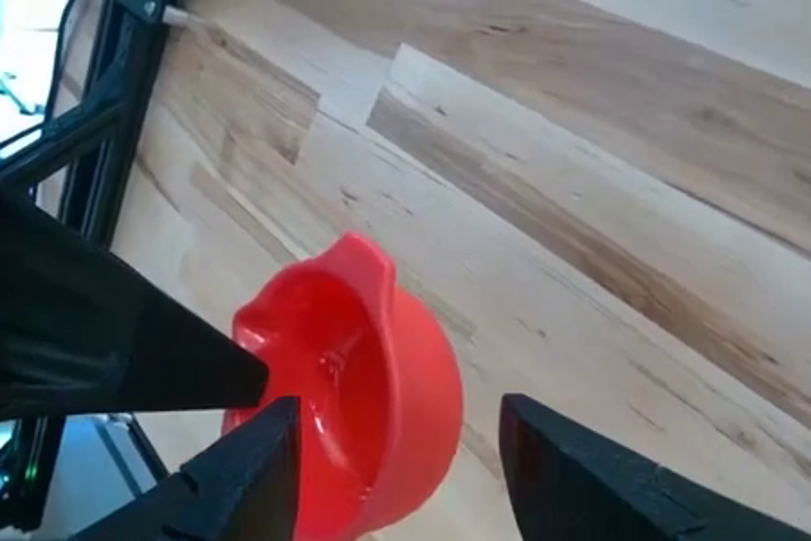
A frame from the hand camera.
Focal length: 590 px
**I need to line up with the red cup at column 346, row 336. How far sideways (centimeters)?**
My estimate is 1.1 cm to the left.

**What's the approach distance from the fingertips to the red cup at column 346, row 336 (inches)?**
Roughly 1.4 in ahead of the tips.

